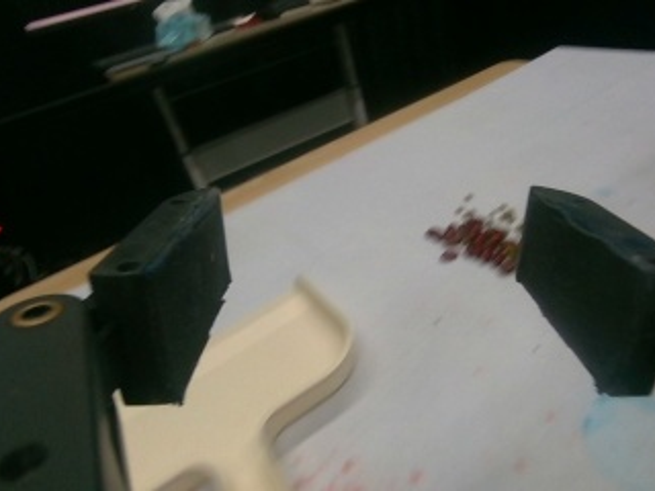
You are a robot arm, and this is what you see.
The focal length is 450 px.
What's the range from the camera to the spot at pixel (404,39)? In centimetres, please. about 172.9 cm
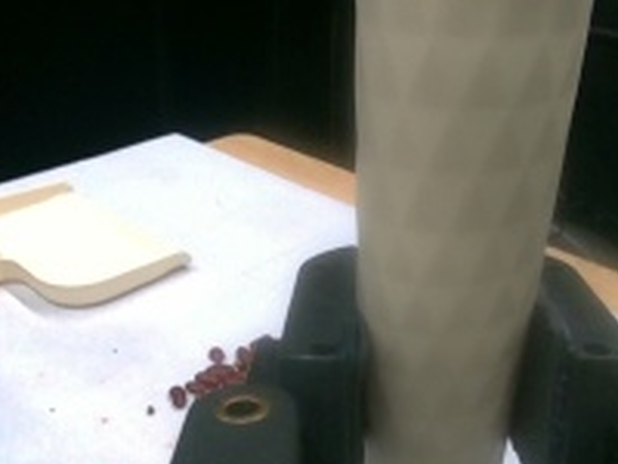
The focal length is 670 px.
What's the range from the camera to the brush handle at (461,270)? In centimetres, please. about 7.5 cm
